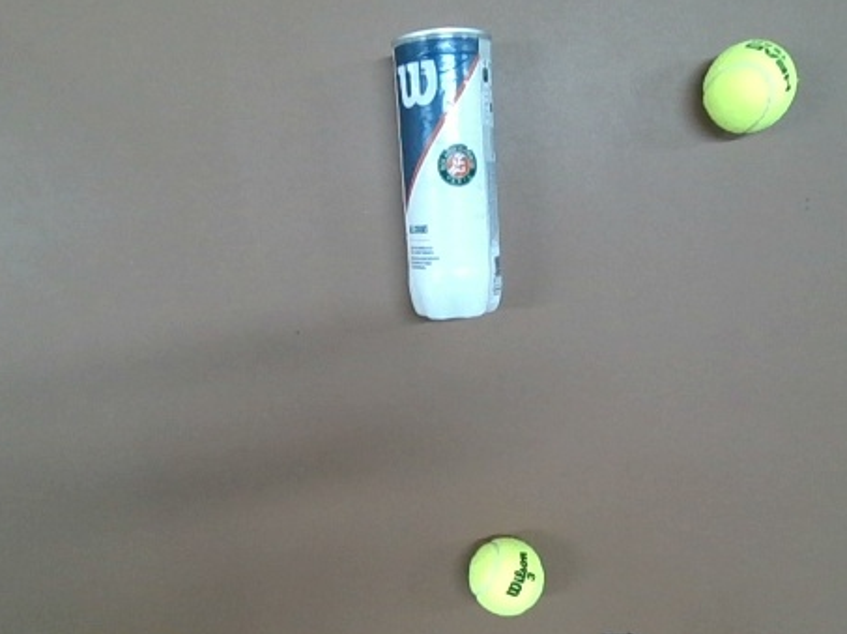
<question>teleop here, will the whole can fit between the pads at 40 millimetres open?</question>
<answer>No.</answer>
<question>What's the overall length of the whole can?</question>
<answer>About 208 millimetres.</answer>
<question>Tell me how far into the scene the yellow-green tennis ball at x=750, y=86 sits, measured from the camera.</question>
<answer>About 535 millimetres.</answer>
